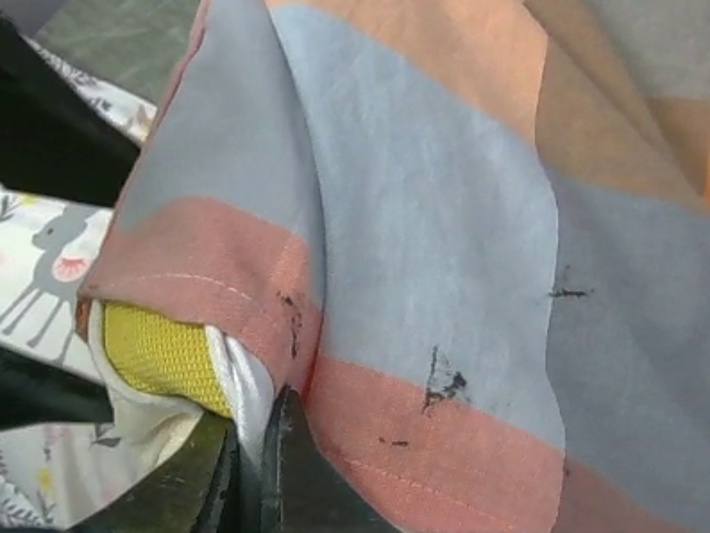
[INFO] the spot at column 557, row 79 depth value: 10 in
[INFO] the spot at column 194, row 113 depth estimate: 7 in
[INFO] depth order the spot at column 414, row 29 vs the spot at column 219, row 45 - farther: the spot at column 414, row 29
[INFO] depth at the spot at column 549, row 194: 9 in
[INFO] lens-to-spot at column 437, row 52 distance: 9 in
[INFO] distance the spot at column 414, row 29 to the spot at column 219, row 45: 3 in
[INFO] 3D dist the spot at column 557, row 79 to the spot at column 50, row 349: 12 in
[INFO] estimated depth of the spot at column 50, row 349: 16 in
